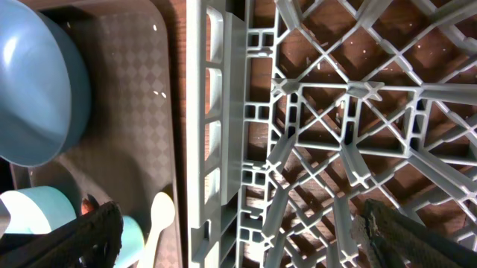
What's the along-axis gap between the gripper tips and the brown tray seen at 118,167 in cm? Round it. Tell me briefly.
20 centimeters more.

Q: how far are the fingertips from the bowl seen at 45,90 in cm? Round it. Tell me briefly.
My estimate: 37 centimeters.

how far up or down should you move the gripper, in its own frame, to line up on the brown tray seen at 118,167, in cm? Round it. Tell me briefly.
Go 11 centimeters down.

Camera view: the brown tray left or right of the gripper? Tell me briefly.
Left!

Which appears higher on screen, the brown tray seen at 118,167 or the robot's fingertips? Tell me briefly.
The brown tray seen at 118,167 is higher in the camera image.

